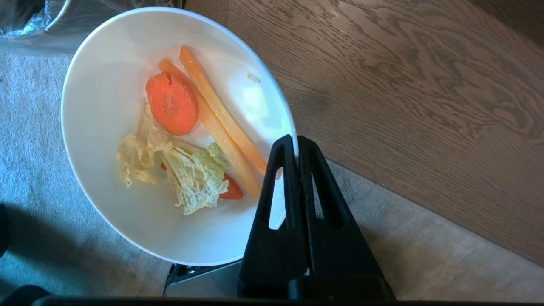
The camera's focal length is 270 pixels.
As the crow flies, the scraps seen at (195, 170) to the dish seen at (106, 127) is 5.1 cm.
Measured from the camera, the closer of the spot at pixel (412, 193) and the scraps seen at (195, 170) is the scraps seen at (195, 170).
The distance from the spot at pixel (373, 118) to the spot at pixel (46, 188) is 92.0 cm.
As the crow flies, the spot at pixel (412, 193) to the spot at pixel (33, 88) is 99.4 cm.
Comparing the dish seen at (106, 127) and the spot at pixel (373, 118), the more distant object is the spot at pixel (373, 118).
